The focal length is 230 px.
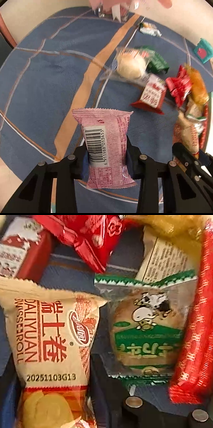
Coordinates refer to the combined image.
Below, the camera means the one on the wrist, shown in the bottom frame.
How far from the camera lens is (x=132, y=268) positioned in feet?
0.59

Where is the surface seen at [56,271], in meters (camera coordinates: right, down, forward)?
(-0.042, -0.043, 0.184)

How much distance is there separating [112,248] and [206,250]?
0.07 meters

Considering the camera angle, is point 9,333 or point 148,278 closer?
point 9,333

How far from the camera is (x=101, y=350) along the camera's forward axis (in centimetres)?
16.7

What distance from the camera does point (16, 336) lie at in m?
0.09

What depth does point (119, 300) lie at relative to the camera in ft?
0.46

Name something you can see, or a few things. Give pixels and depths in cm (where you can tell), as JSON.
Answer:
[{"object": "green-and-clear cake packet", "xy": [147, 332]}, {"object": "beige Swiss-roll packet", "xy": [52, 346], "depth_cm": 9.6}, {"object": "long red packet", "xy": [205, 313], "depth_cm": 13.3}]

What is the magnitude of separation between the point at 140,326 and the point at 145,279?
4.2 cm

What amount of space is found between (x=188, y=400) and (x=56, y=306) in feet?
0.33

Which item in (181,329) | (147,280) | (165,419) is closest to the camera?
(165,419)

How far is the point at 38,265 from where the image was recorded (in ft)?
0.56

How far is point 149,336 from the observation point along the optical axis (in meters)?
0.13

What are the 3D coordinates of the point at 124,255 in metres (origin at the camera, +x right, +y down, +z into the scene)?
(0.017, -0.054, 0.183)

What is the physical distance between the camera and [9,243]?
167 mm

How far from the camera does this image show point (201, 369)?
132 millimetres

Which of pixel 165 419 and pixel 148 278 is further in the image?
pixel 148 278

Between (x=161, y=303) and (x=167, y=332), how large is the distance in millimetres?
18
